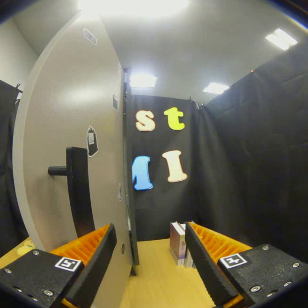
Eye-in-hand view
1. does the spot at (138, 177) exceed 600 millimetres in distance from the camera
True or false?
true
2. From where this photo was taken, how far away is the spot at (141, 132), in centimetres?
117.6
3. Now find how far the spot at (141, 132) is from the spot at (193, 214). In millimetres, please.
837
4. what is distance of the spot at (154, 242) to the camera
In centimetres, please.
78.1
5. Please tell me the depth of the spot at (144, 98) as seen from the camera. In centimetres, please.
131.8
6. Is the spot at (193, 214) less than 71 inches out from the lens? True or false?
true
